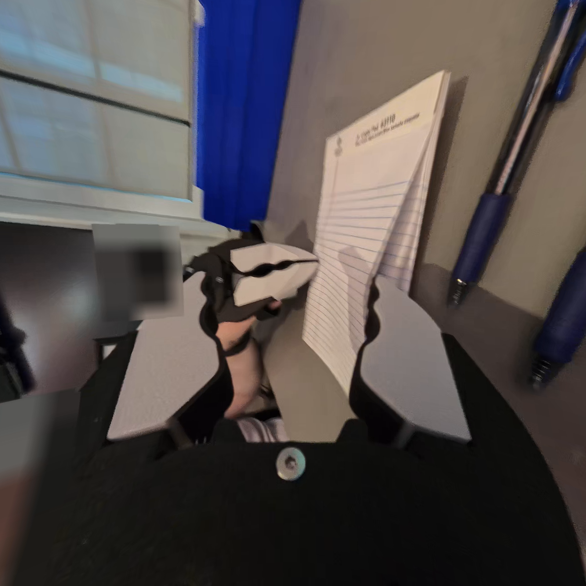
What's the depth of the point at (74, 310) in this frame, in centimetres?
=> 154.4 cm.
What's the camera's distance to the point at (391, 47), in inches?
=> 6.5 in.
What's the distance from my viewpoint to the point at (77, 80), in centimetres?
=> 197.5 cm.
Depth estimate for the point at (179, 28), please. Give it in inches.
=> 79.0 in.
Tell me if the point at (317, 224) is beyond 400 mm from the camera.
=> No.
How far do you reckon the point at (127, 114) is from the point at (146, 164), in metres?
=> 0.395 m.
